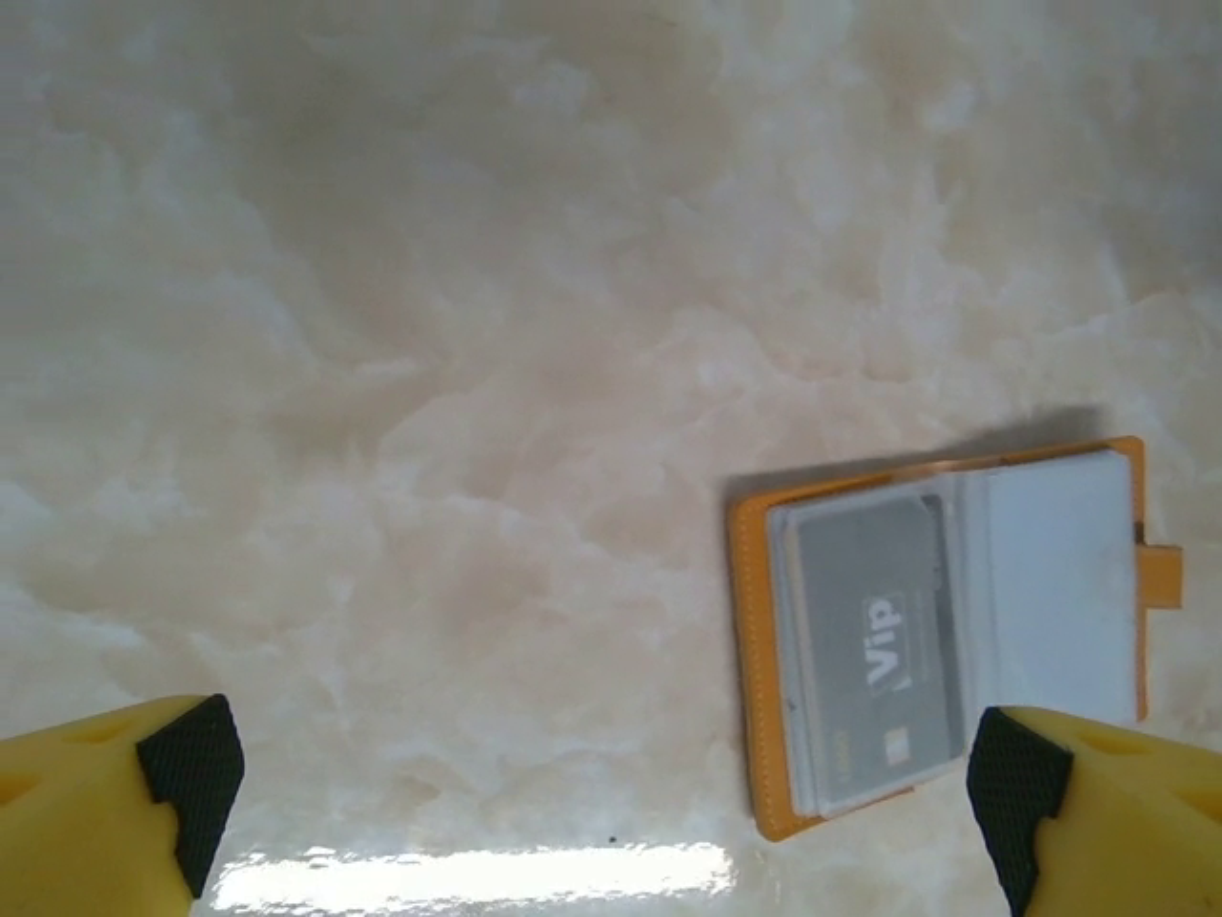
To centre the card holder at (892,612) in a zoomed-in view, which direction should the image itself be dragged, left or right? left
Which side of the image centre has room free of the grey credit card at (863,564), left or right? left
